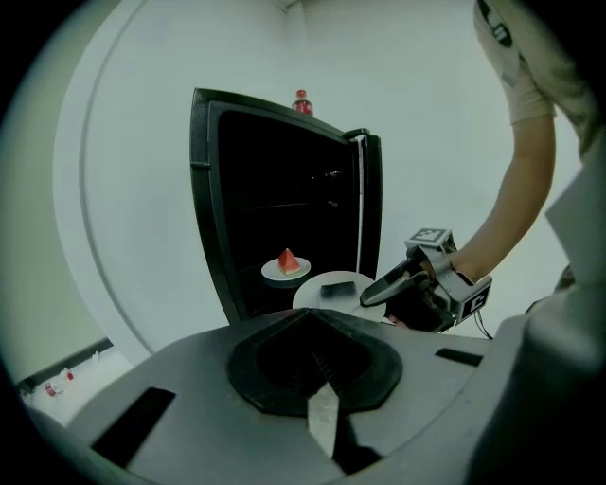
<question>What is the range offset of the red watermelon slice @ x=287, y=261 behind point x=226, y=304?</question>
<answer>around 0.206 m</answer>
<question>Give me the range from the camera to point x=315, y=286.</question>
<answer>around 0.249 m</answer>
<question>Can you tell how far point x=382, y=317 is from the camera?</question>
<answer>around 0.171 m</answer>
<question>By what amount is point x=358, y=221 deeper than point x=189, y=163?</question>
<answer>around 0.254 m</answer>
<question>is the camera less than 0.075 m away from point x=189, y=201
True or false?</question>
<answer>false</answer>
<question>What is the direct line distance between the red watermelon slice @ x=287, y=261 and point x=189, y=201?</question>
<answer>around 0.285 m</answer>
